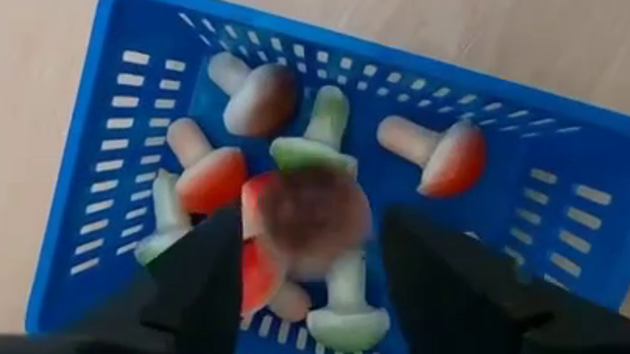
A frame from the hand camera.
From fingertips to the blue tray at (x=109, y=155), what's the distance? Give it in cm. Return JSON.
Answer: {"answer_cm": 7.5}
